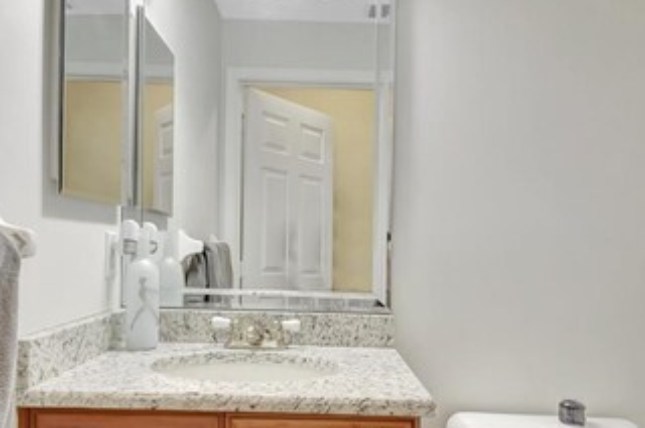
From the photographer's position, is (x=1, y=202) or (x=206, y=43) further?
(x=206, y=43)

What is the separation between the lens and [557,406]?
149 centimetres

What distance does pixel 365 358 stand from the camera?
55.1 inches

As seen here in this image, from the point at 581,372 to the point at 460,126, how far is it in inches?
29.6

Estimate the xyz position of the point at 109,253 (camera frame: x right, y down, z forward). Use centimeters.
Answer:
(-55, 11, 146)

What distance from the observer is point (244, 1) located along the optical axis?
164 centimetres

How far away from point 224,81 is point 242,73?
0.06m

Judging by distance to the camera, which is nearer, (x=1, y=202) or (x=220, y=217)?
(x=1, y=202)

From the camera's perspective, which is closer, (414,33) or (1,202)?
(1,202)

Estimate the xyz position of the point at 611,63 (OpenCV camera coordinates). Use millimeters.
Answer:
(797, -407, 1566)

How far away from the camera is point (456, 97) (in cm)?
158

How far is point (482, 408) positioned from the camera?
58.5 inches

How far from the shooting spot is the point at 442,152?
1.57 meters

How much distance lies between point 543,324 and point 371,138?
0.70m

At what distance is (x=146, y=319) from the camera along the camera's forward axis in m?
1.43

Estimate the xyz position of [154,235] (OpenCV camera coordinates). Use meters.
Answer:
(-0.46, 0.06, 1.55)

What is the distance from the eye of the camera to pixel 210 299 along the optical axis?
1574 millimetres

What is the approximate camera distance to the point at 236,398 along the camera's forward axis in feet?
3.31

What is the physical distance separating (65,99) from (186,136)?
416 millimetres

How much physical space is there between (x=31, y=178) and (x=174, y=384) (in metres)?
0.49

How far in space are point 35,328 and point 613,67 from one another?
1.57 metres
